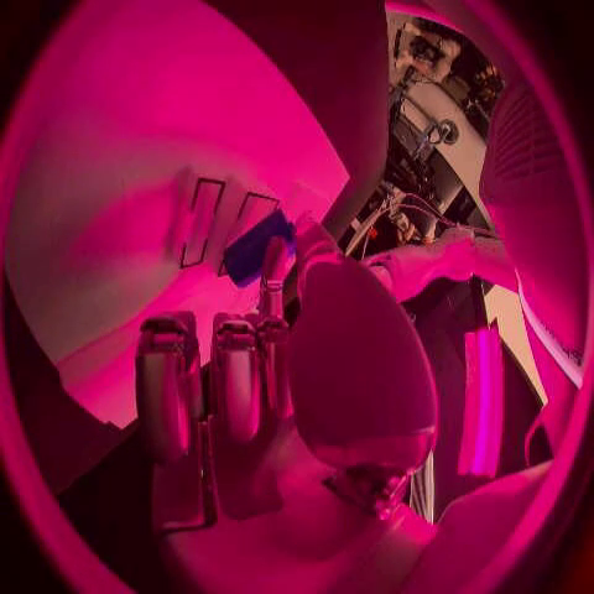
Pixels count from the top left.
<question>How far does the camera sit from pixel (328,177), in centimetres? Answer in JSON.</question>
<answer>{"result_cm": 21.4}</answer>
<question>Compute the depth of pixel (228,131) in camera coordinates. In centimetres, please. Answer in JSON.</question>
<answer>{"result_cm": 7.6}</answer>
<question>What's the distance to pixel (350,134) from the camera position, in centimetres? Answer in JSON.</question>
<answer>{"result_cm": 17.3}</answer>
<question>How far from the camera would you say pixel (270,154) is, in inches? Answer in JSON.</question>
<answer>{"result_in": 4.4}</answer>
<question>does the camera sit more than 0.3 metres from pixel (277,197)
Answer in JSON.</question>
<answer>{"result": false}</answer>
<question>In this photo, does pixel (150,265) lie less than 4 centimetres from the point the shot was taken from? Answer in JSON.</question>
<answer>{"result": false}</answer>
